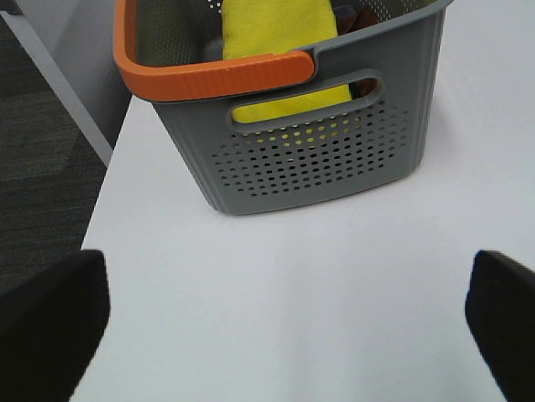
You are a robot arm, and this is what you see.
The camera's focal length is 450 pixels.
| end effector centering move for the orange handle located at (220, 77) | left 4 centimeters and up 2 centimeters |
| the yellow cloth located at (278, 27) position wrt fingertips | left 1 centimeter, up 3 centimeters and forward 44 centimeters |
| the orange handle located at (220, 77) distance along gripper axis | 19 centimeters |
